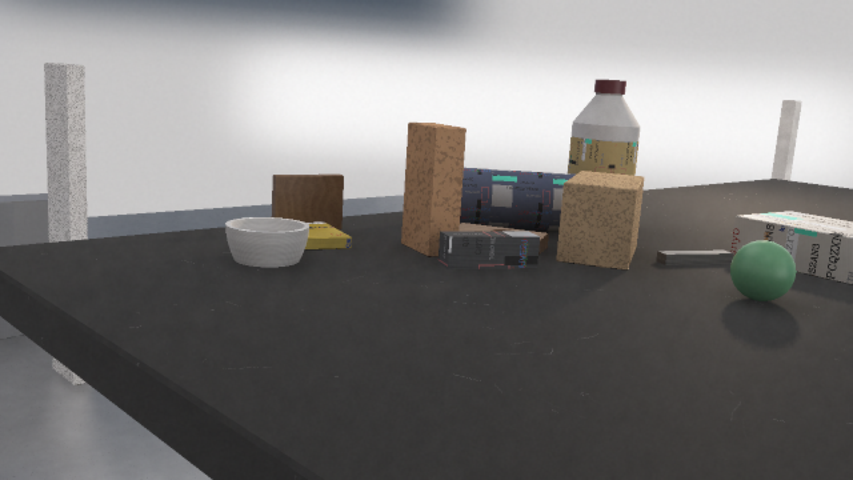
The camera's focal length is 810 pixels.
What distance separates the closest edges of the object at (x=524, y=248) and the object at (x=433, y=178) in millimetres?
18
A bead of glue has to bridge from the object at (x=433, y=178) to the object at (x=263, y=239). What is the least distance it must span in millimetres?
90
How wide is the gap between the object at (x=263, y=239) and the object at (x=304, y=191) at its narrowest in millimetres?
69
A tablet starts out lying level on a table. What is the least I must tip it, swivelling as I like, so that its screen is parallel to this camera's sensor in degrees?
79
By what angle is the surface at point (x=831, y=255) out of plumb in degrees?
0
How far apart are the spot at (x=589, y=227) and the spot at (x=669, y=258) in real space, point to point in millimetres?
75
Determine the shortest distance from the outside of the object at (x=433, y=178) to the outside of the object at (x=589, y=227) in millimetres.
75
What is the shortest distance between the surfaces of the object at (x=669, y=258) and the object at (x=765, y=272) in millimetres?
80
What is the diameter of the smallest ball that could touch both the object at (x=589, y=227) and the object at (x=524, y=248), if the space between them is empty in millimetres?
25
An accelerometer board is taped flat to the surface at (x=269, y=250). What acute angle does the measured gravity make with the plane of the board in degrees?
14
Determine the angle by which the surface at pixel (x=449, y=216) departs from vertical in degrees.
0
